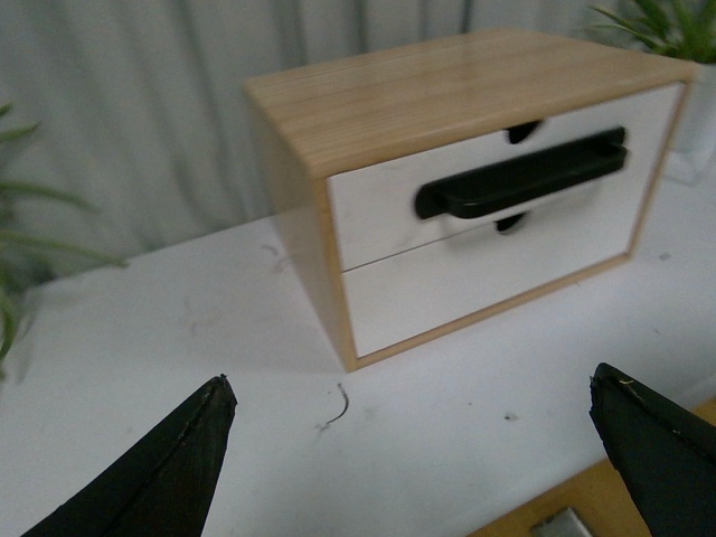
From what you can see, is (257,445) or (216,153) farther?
(216,153)

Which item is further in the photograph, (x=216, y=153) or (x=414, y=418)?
(x=216, y=153)

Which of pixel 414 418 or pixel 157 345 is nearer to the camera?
pixel 414 418

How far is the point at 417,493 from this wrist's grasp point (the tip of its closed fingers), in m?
0.263

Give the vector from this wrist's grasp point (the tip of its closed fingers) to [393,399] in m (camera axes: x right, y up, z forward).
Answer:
(0.022, -0.087, 0.284)

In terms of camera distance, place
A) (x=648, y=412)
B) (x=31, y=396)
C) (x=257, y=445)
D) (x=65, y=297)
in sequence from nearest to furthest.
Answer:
(x=648, y=412) → (x=257, y=445) → (x=31, y=396) → (x=65, y=297)

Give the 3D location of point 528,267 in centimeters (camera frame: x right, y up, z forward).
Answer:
(16.6, 0.7, 43.2)

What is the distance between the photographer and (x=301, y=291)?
51.4 cm

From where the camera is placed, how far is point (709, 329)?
41.2 cm

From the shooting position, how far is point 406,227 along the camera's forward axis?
34.1 centimetres

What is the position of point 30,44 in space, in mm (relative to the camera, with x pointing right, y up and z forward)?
(-318, 224, 430)

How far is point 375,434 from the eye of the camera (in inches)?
14.25

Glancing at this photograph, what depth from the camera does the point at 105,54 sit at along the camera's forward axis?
45.6 cm

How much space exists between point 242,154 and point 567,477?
0.498 metres

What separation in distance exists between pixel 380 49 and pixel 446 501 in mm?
508

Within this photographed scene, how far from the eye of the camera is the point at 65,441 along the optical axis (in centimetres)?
38.3

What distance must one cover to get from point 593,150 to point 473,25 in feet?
1.055

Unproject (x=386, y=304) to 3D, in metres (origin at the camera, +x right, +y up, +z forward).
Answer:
(0.024, -0.026, 0.382)

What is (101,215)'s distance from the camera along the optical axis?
54.7 centimetres

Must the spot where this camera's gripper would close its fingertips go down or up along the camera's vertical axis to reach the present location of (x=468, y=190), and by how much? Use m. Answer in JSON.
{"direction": "up", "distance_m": 0.083}

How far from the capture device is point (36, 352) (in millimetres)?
472

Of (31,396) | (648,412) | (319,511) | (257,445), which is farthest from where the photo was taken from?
(31,396)

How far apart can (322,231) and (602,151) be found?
242mm

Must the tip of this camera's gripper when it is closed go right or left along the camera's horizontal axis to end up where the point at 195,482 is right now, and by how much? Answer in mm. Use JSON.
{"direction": "left", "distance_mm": 39}

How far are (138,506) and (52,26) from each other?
52.7 centimetres

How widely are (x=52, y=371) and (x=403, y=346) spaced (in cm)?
35.5

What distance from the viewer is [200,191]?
1.915 feet
